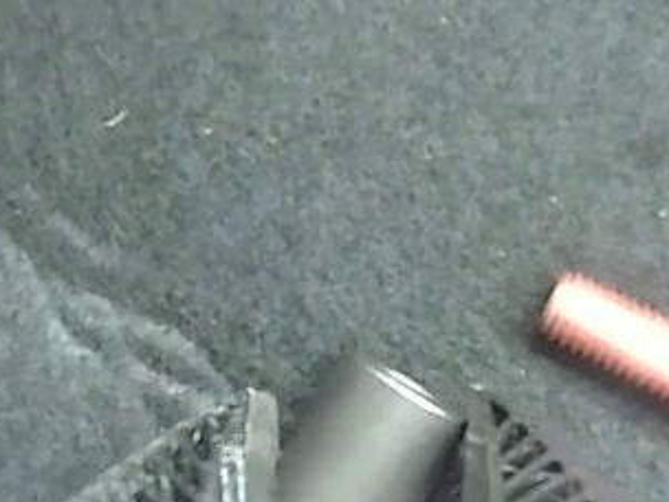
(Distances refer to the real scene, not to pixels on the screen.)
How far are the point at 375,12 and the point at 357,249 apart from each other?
3.3 cm

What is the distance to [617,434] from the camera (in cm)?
13.2

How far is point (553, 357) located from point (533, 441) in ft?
0.07

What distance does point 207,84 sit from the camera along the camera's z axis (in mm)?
142

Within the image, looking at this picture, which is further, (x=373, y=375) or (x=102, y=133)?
(x=102, y=133)

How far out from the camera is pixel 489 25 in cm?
13.8

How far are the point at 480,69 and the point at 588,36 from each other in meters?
0.01

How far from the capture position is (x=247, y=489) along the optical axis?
0.11 meters

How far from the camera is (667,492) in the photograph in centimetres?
13.0

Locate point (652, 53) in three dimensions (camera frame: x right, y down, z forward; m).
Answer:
(0.043, -0.027, 0.136)

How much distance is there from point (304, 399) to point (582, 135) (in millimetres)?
52

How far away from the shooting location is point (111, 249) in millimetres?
141

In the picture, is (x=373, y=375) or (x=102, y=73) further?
(x=102, y=73)

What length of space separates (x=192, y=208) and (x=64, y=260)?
2.0cm

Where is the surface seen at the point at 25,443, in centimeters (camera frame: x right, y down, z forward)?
(-4.4, 2.7, 14.0)

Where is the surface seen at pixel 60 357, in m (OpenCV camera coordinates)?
(-0.039, 0.015, 0.140)

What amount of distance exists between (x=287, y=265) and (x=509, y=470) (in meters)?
0.04

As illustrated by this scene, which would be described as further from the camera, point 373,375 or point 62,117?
point 62,117

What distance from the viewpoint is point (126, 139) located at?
14.2cm

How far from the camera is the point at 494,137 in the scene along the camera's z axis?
0.14 m

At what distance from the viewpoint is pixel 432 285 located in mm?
136
